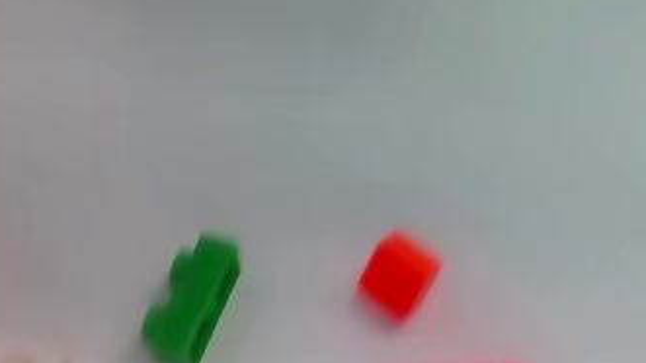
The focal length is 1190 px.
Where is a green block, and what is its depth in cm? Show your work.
Pixel: (178, 326)
Edge pixels: (162, 361), (222, 238)
Span in the image = √((222 - 162)² + (361 - 238)²) = 137 px
Actual span ≈ 3.2 cm
Distance = focal length × actual span / span in the image = 1190 × 3.2 / 137 = 27.8 cm
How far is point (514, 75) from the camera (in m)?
0.357
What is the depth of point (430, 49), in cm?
35.9
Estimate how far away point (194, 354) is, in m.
0.290
